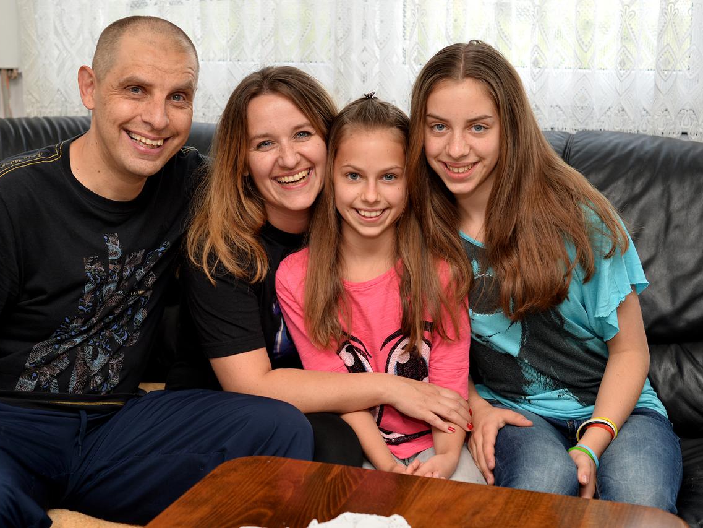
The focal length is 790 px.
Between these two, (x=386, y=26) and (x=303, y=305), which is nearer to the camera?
(x=303, y=305)

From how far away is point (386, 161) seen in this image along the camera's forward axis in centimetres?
169

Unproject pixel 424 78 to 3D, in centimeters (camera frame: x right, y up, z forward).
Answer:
(16, 39, 168)

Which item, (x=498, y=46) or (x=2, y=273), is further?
(x=498, y=46)

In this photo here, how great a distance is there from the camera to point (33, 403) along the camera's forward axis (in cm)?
159

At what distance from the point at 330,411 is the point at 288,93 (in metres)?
0.69

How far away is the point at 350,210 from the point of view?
1.70 metres

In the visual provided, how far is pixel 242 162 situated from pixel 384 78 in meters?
0.86

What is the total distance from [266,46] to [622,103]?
1.13 metres

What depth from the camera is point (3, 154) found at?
7.04 ft

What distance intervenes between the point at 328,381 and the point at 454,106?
24.7 inches

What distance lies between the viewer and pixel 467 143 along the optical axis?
1630 mm

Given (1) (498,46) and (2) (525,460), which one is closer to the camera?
(2) (525,460)

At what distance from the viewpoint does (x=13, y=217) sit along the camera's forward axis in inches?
61.4

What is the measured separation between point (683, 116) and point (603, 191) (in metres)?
0.42

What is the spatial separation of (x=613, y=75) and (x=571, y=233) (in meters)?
0.86

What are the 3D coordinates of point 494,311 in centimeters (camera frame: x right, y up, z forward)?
(31, -10, 169)

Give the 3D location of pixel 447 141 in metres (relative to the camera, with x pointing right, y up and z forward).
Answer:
(0.20, 0.25, 1.64)

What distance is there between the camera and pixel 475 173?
1656 mm

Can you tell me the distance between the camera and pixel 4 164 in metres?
1.63

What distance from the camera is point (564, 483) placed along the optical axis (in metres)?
1.46
